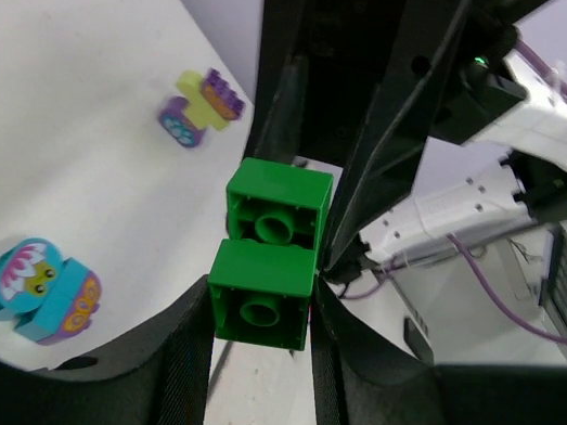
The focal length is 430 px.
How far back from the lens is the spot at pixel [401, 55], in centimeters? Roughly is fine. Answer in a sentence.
The spot at pixel [401, 55] is at a depth of 16 centimeters.
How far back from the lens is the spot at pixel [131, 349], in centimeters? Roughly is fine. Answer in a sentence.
The spot at pixel [131, 349] is at a depth of 8 centimeters.
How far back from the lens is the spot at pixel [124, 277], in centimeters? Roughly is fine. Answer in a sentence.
The spot at pixel [124, 277] is at a depth of 42 centimeters.
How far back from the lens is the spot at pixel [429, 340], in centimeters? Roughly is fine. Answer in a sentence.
The spot at pixel [429, 340] is at a depth of 119 centimeters.
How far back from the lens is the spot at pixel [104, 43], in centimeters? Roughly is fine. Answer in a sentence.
The spot at pixel [104, 43] is at a depth of 52 centimeters.
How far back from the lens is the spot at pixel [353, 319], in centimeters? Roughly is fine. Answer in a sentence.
The spot at pixel [353, 319] is at a depth of 10 centimeters.
